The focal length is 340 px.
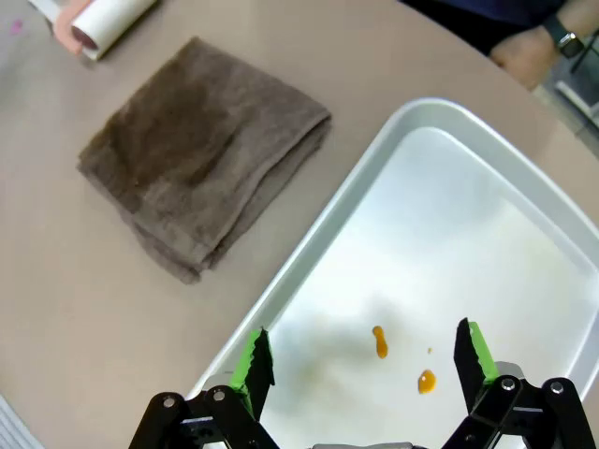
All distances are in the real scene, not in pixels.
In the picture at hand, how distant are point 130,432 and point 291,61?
0.348 m

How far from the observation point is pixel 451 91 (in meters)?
0.270

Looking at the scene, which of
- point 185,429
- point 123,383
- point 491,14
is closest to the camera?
point 185,429

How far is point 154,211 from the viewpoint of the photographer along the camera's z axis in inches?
9.55

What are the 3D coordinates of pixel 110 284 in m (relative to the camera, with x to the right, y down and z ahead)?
(-0.149, 0.040, 0.248)

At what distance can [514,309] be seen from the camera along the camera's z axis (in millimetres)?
236

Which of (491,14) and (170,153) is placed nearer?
(170,153)

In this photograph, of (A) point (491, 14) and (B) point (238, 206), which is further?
(A) point (491, 14)

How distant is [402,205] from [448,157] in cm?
6.1

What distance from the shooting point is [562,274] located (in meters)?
0.239

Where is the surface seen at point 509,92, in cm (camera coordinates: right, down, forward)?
(21.2, -14.1, 27.0)

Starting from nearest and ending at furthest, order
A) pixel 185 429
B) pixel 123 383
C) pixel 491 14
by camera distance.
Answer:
pixel 185 429, pixel 123 383, pixel 491 14

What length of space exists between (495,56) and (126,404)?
1.751 feet

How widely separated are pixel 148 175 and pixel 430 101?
22.9cm

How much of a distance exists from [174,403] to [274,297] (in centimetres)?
14.3

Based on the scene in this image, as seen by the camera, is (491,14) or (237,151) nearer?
(237,151)

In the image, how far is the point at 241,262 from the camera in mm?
249

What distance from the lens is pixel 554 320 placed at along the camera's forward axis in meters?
0.232

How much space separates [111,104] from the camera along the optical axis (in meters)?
0.276

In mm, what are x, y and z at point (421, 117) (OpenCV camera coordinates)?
(102, -94, 251)

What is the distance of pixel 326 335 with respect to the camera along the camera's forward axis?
238 mm

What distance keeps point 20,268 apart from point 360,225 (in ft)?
1.037

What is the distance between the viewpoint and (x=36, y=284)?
9.81 inches
